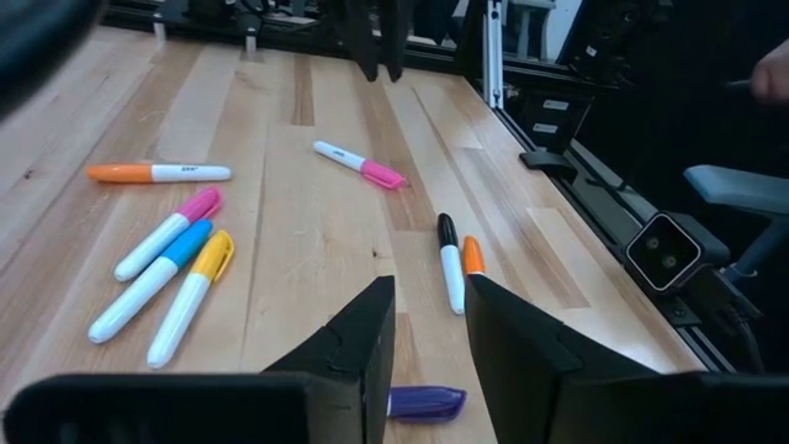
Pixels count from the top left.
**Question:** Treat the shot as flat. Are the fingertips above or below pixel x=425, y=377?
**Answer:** above

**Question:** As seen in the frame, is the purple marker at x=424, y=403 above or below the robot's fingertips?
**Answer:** below

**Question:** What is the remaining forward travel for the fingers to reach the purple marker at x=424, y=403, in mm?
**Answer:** 47

